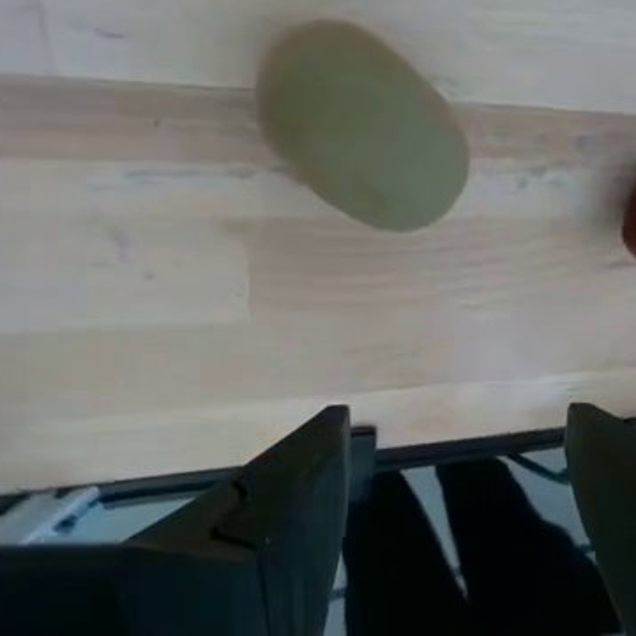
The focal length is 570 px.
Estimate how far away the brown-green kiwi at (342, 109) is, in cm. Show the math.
Physical span ~ 7.0 cm
Opposite edges: (273, 45), (448, 208)
Apparent span = sqrt((448 - 273)**2 + (208 - 45)**2) = 239 px
Distance from the camera = focal length * physical span / apparent span = 570 * 7.0 / 239 = 16.7 cm
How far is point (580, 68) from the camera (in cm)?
21.2
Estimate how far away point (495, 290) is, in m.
0.269
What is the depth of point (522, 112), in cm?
21.7
